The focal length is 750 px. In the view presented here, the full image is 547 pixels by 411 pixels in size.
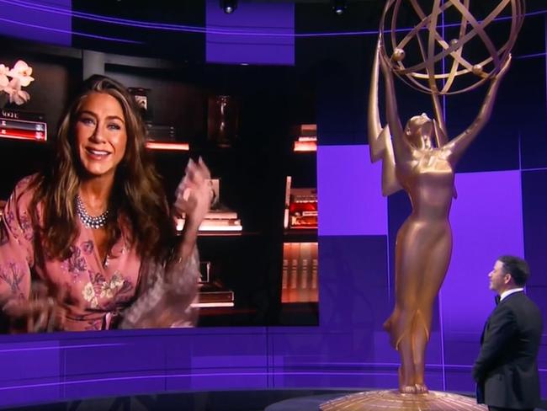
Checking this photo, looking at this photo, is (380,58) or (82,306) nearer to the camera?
(380,58)

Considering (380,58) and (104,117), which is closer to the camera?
(380,58)

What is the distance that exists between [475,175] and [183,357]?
328 centimetres

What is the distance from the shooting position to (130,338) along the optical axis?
6980 mm

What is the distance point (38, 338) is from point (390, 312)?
10.6ft

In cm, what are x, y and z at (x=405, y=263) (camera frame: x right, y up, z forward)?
(89, -39, 507)

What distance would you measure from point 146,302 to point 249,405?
134 cm

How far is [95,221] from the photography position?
6.80 metres

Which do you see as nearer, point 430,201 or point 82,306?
point 430,201

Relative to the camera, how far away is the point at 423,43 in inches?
290

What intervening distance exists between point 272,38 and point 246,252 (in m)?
2.14

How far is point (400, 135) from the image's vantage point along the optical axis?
5133mm

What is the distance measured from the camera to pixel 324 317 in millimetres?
7289

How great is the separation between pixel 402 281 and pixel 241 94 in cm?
305

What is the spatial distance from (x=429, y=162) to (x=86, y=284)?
10.8 ft

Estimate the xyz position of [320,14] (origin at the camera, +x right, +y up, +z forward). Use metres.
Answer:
(0.47, 1.91, 7.52)

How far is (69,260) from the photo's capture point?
6.62 metres

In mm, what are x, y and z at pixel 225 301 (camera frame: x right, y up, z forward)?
(-471, -929, 7316)

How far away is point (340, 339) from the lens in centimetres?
728

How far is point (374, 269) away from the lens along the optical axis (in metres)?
7.28

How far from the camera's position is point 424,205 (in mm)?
5086
